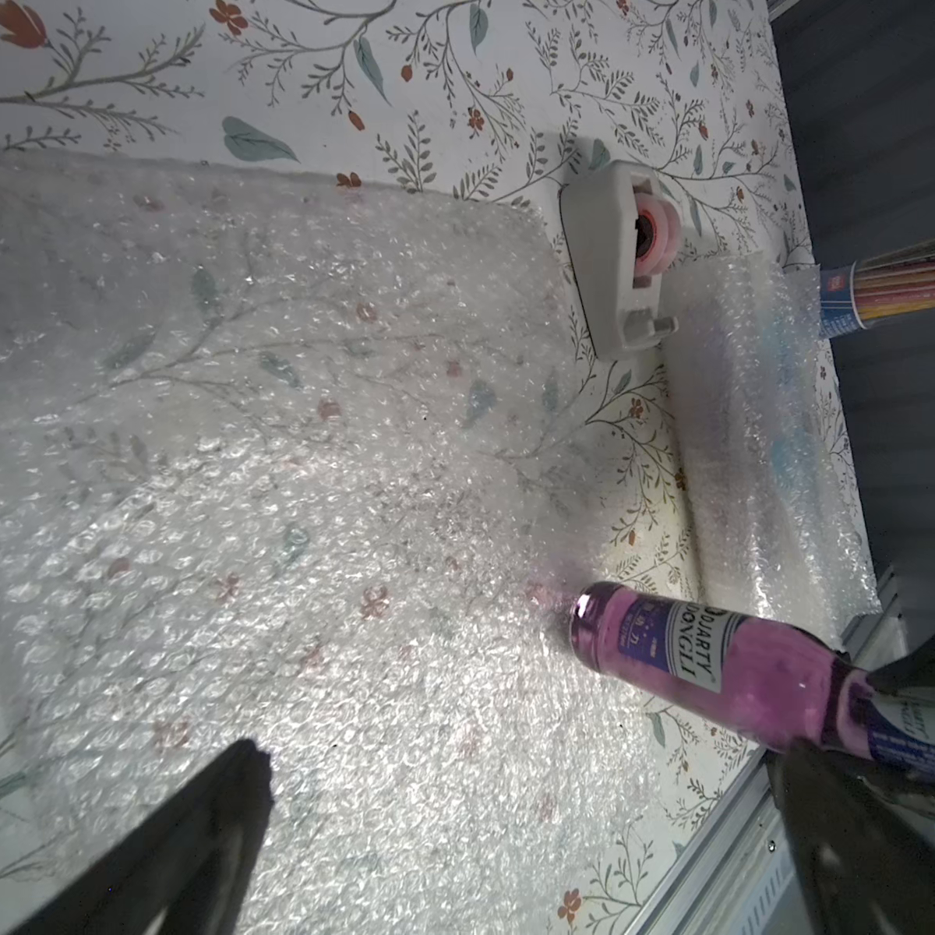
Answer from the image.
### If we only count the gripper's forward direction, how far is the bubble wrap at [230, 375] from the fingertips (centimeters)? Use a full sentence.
The along-axis distance from the fingertips to the bubble wrap at [230, 375] works out to 16.0 cm.

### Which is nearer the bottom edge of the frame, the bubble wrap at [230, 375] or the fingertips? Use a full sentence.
The fingertips are closer to the bottom edge than the bubble wrap at [230, 375].

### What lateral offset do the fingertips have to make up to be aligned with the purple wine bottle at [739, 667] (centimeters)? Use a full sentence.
The lateral move that lines the hand up with the purple wine bottle is 9.9 cm to the right.

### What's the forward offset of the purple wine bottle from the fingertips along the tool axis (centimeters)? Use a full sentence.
The axial distance from the jaws to the purple wine bottle is 11.1 cm.

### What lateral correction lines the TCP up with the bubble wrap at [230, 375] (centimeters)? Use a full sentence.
The off-center distance of the bubble wrap at [230, 375] from the gripper centerline is 12.6 cm to the left.

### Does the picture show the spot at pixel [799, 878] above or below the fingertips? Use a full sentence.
In the picture, the spot at pixel [799, 878] is below the fingertips.

